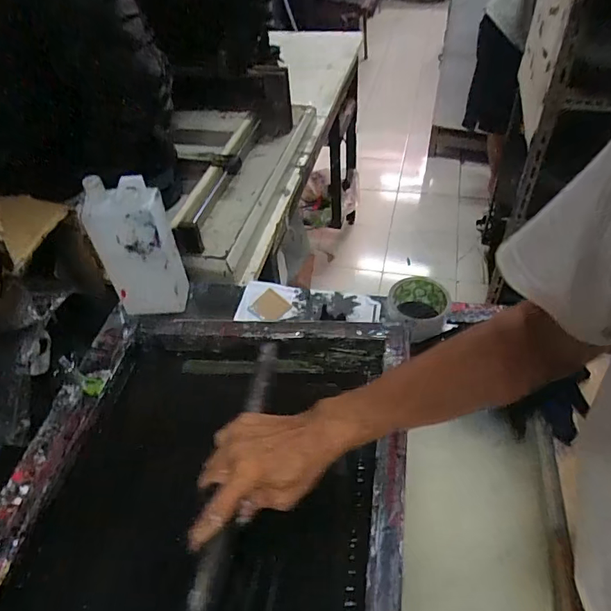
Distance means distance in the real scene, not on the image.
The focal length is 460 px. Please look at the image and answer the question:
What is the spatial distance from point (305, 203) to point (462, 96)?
3.319 feet

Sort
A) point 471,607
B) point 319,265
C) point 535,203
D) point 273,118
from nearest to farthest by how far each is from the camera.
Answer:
point 471,607 < point 273,118 < point 535,203 < point 319,265

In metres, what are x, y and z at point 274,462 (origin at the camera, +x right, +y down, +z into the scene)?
(-0.026, 0.133, 0.387)

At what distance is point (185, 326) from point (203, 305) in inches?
4.52

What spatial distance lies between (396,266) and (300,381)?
5.076 feet

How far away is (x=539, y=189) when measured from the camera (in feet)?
4.01

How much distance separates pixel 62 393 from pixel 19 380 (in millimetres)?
136

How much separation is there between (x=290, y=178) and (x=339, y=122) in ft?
1.79

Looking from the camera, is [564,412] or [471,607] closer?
[471,607]

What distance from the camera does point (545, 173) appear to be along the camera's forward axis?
3.868 feet

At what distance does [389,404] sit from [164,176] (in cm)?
73.4

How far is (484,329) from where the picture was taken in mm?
428

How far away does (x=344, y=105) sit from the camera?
4.998 ft

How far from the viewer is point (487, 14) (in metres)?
1.54

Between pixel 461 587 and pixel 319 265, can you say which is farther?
pixel 319 265

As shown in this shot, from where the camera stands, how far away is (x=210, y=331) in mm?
620

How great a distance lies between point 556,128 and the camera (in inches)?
42.49

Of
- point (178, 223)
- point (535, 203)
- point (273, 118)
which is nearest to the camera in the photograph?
point (178, 223)

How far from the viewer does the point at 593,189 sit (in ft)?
1.02

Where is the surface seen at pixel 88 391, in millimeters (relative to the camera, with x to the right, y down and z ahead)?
(-276, 110, 584)

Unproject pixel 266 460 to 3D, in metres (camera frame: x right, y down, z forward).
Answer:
(-0.033, 0.131, 0.386)

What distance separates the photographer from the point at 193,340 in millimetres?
629

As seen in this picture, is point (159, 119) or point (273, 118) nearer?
point (159, 119)
